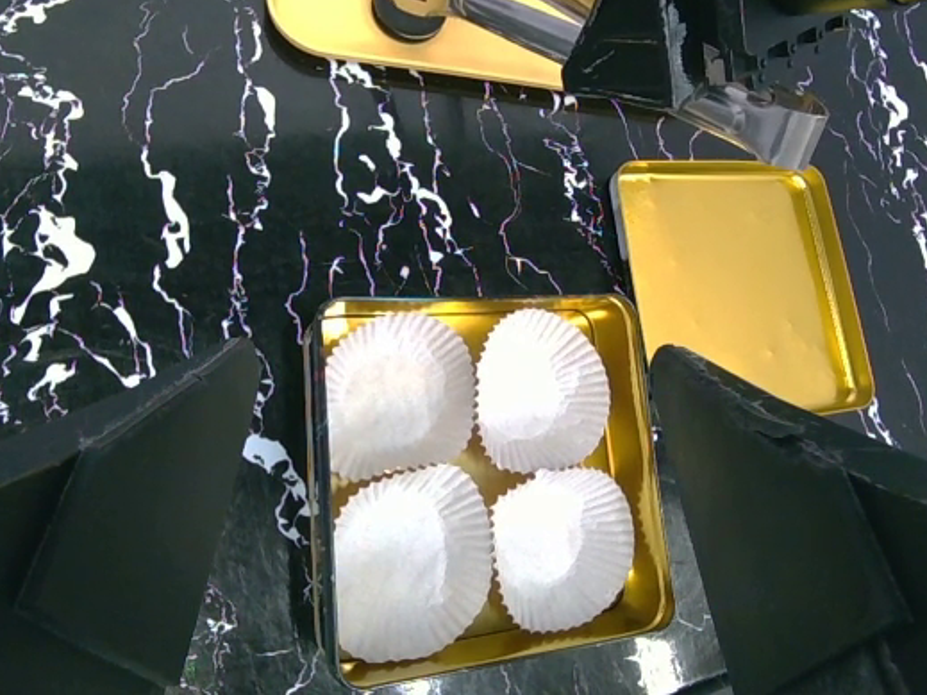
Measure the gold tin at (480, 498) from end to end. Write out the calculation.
Real size ≈ 17.4 cm
Endpoints: (456, 301), (500, 659)
Apparent size = √((500 - 456)² + (659 - 301)²) = 361 px
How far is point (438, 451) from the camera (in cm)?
34.6
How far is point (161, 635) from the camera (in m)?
0.105
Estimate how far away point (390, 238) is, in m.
0.397
